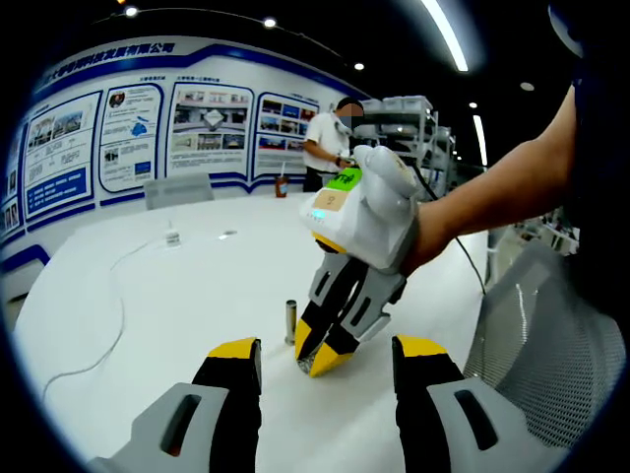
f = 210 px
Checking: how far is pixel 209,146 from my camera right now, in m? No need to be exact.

about 1.8 metres

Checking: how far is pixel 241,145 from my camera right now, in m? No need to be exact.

about 2.1 metres

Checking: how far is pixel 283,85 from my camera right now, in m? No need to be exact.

about 2.1 metres

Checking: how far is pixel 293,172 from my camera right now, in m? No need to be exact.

about 2.7 metres

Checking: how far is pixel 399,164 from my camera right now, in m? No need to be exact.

about 0.1 metres

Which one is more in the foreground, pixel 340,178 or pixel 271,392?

pixel 340,178

